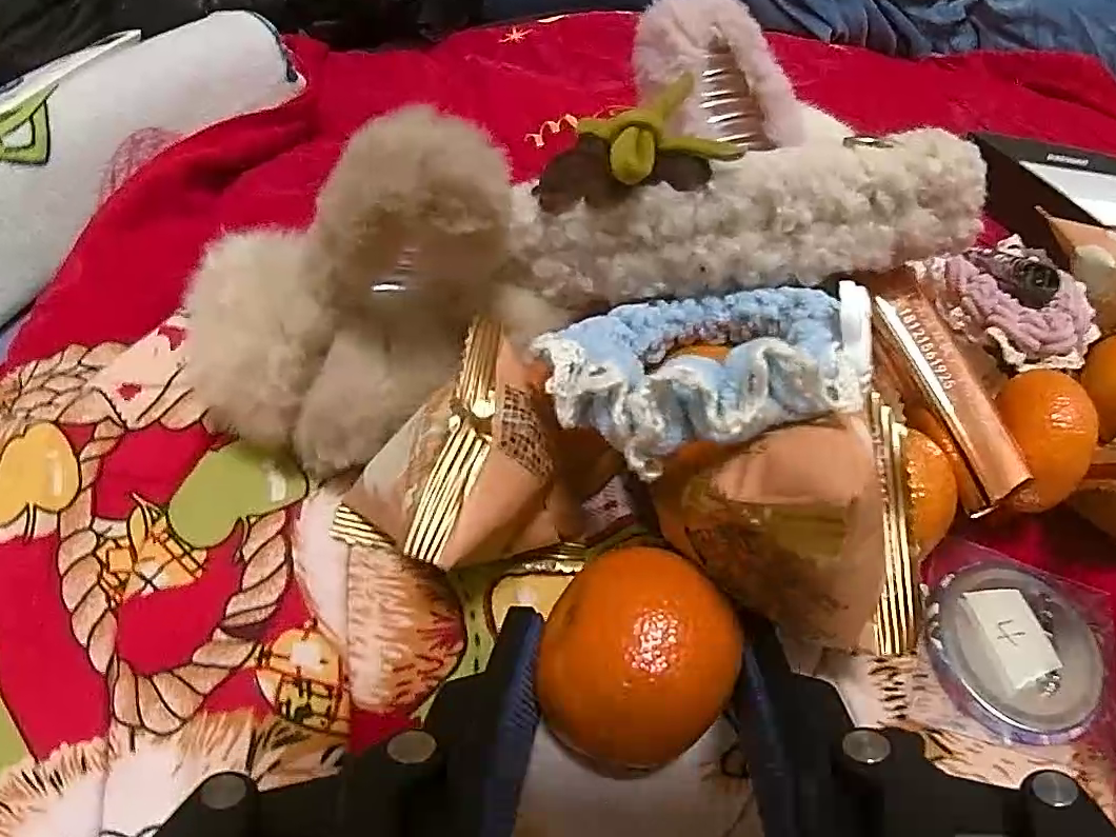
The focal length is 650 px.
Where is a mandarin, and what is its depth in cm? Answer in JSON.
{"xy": [638, 653], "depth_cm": 9.8}
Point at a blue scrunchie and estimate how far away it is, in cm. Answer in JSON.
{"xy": [706, 372], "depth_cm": 9.3}
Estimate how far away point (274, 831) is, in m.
0.06
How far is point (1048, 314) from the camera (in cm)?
16.0
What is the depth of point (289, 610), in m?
0.12
